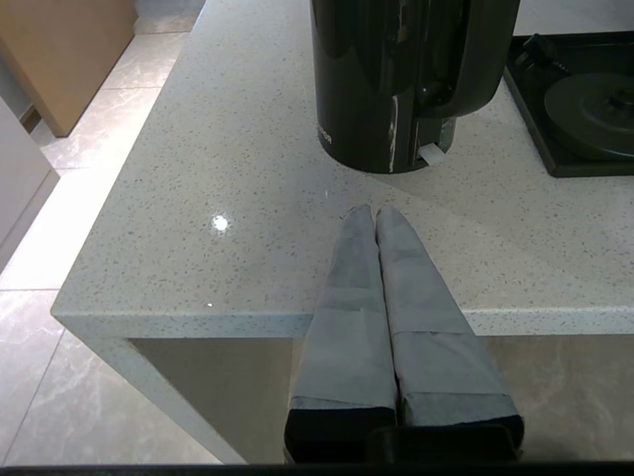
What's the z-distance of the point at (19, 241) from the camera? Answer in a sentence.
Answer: Looking through the camera, the point at (19, 241) is about 176.0cm away.
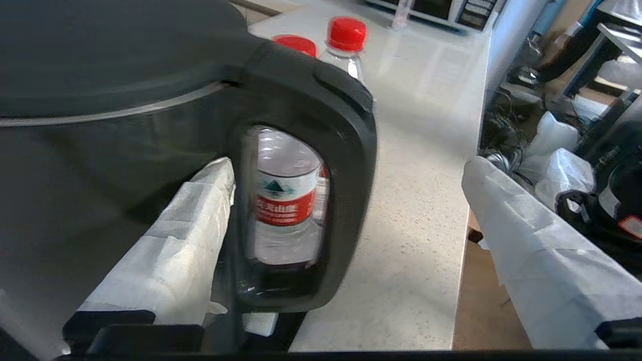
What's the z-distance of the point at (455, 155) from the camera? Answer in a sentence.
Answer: Looking through the camera, the point at (455, 155) is about 54.7cm away.
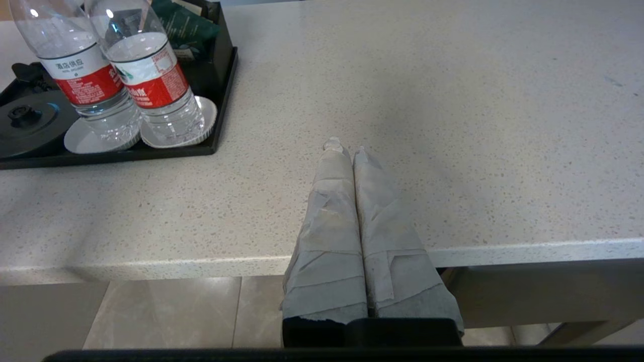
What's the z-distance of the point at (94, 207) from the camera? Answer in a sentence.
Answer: Looking through the camera, the point at (94, 207) is about 31.6cm away.
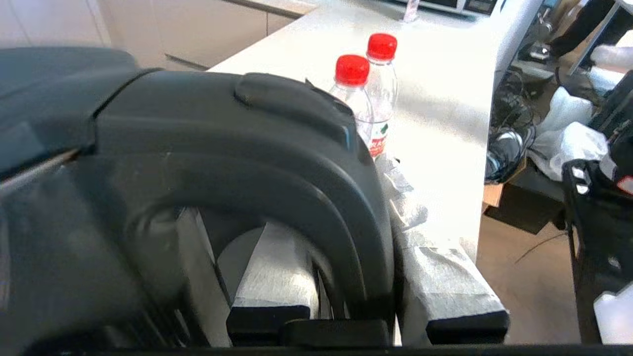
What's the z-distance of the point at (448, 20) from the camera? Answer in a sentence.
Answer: Looking through the camera, the point at (448, 20) is about 112.4cm away.
